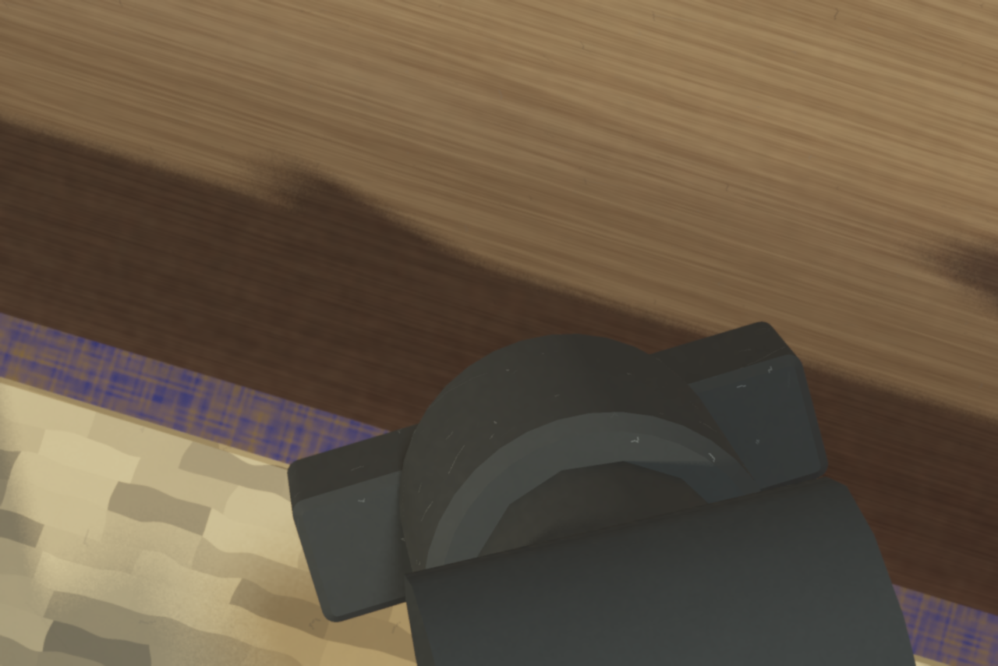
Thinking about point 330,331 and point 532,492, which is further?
point 330,331

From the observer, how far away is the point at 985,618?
1.659 m

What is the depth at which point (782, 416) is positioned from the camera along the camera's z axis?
655mm

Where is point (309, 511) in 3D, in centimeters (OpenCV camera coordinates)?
(-4.0, 3.8, 64.9)

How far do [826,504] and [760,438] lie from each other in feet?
0.488

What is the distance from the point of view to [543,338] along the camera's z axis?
641 millimetres

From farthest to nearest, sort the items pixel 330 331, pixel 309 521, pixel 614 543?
pixel 330 331, pixel 309 521, pixel 614 543

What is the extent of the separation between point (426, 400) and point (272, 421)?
0.162 metres

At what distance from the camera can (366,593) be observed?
65.5cm

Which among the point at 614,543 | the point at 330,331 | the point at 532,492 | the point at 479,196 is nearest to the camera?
the point at 614,543

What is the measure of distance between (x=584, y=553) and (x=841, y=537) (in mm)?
42

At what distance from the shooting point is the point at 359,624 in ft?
2.966

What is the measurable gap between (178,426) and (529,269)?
1.777 feet

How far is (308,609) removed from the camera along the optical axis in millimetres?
904

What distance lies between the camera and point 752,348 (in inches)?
26.20

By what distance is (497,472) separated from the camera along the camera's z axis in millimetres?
578

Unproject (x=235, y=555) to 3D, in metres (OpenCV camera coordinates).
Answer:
(-0.078, 0.066, 0.905)

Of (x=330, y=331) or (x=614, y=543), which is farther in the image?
(x=330, y=331)

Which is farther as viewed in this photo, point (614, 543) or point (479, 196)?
point (479, 196)

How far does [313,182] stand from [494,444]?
1.754 ft

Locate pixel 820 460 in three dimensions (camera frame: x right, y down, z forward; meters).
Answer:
(0.069, 0.028, 0.659)

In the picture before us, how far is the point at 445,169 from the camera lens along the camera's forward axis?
1029 mm

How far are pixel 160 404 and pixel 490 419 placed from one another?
1066 millimetres
